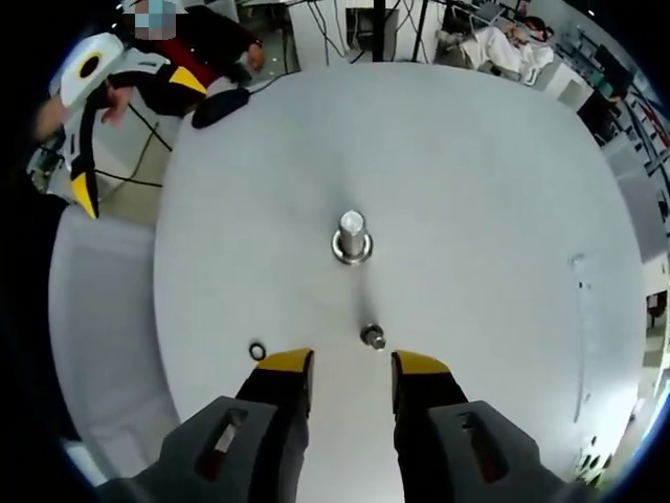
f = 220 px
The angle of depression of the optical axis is 74°.
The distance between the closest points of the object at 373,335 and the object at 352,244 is 2.2 in.
